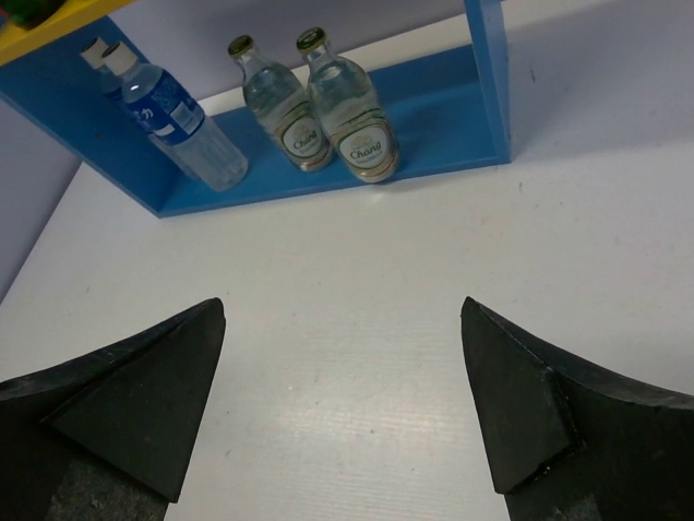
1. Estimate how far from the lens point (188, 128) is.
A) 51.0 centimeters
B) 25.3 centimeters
A
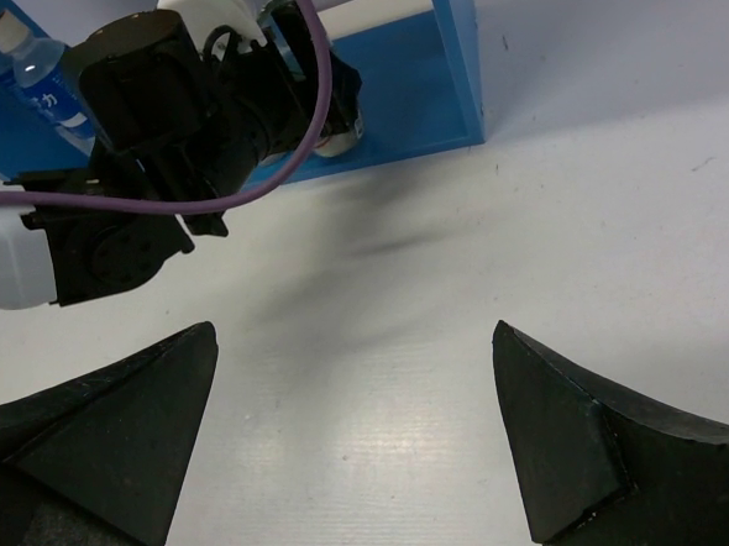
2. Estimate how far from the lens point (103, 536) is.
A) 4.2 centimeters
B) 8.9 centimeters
B
